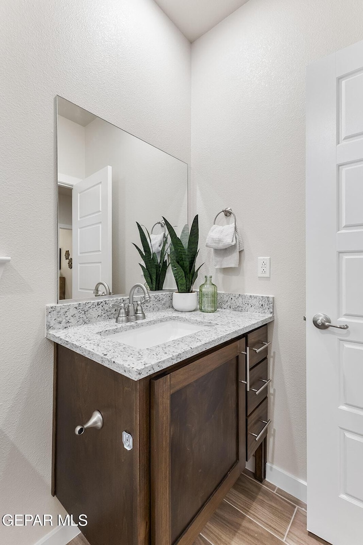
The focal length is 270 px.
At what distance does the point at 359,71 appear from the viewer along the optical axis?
1.05m

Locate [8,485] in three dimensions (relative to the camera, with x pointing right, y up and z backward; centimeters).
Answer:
(-64, -79, -101)

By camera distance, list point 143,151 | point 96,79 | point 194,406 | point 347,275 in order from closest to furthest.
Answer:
point 194,406 → point 347,275 → point 96,79 → point 143,151

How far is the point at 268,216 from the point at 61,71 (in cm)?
118

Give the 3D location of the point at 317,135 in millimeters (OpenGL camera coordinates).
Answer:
(582, 584, -1151)

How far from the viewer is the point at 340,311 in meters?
1.11

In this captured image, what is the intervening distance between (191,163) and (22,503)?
198 cm

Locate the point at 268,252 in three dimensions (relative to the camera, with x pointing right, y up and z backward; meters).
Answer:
(0.48, 0.11, -1.48)

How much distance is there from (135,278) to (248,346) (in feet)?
2.27

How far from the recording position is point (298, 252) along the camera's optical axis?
1378 millimetres

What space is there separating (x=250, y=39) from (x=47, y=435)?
7.47 feet

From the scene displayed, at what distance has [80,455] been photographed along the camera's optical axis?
3.19 feet

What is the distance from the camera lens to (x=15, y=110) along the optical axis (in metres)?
1.02

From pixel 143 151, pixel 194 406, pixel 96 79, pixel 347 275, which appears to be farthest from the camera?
pixel 143 151

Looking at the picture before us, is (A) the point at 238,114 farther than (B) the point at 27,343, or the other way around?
(A) the point at 238,114

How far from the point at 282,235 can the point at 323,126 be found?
0.52 metres

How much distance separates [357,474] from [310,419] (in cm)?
23

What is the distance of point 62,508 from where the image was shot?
3.78ft

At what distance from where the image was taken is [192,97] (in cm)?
188

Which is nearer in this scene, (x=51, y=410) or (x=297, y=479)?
(x=51, y=410)

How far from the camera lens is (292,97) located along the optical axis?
1.40 meters

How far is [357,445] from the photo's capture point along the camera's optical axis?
1062mm
